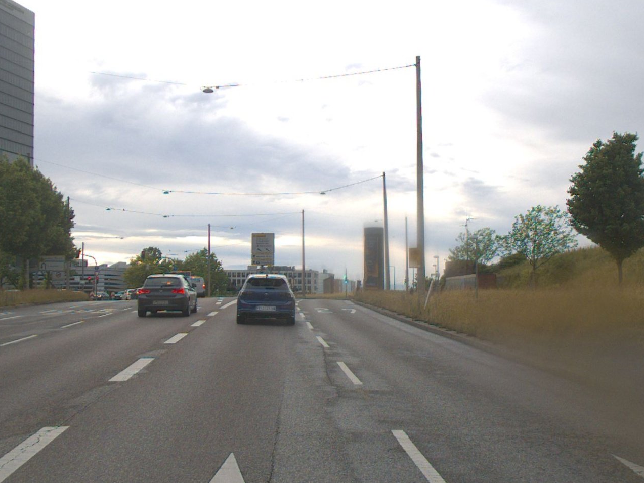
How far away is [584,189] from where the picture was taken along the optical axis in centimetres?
3578

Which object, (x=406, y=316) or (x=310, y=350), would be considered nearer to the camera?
(x=310, y=350)

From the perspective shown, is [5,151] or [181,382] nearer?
[181,382]

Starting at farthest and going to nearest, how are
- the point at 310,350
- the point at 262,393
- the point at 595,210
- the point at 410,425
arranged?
the point at 595,210
the point at 310,350
the point at 262,393
the point at 410,425

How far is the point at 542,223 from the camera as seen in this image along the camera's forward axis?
1852 inches

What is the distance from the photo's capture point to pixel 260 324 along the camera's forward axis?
22.5m

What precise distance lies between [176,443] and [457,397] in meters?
3.72

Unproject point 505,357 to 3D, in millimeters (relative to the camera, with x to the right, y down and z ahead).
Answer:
(3250, 1958, 14499)

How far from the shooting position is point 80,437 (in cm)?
699

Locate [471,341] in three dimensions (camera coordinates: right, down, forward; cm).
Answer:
(327, 209, 1785)

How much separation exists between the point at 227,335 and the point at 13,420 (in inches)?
421

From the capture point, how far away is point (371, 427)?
7629 mm

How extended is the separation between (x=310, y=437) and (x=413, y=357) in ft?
23.3

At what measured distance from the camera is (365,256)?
57.7 m

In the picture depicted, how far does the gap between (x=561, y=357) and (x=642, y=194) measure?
24430mm

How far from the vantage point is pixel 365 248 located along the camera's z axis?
2272 inches

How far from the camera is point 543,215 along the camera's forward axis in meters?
48.2

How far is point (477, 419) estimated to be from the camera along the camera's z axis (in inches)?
317

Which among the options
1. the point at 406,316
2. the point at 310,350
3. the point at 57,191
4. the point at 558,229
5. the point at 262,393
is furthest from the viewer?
the point at 57,191

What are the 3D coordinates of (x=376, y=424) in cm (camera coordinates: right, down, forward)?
(52, 165, 771)

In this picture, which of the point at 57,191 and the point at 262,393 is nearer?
the point at 262,393

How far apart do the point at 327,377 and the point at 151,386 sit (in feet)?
8.02

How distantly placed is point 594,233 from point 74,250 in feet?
165
